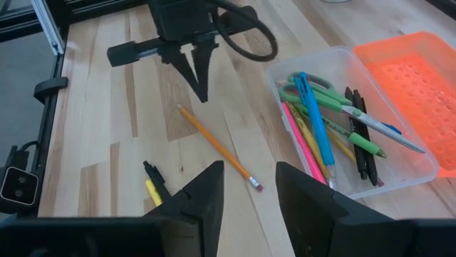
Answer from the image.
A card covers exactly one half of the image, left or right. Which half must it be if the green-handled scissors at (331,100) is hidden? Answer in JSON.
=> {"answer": "right"}
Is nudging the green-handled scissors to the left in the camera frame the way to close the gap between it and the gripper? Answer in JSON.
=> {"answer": "yes"}
